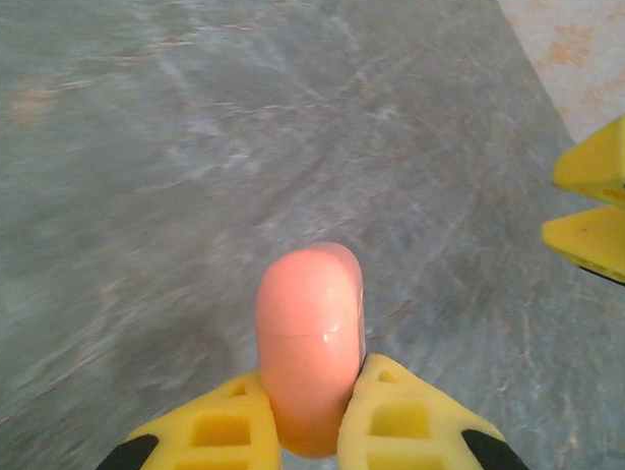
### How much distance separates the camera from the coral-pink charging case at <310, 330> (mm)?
72 mm.

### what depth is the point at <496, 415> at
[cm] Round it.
23 cm.

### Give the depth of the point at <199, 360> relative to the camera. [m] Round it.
0.14 m.

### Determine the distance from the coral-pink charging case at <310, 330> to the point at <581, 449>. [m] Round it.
0.30 m.

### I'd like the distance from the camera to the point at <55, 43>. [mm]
153 mm.

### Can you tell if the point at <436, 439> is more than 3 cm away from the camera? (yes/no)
Yes.

